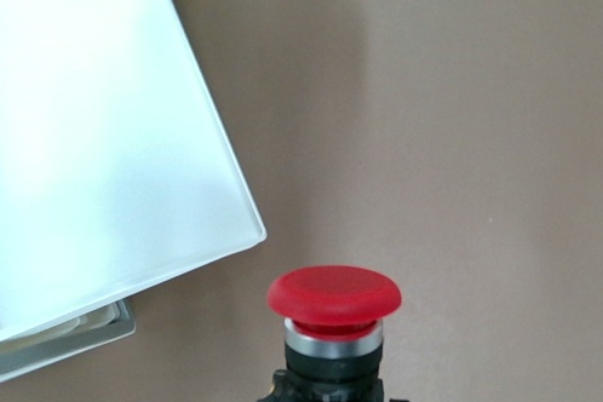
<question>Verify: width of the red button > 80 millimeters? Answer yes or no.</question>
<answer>No.</answer>
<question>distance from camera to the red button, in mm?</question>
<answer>Looks like 128 millimeters.</answer>
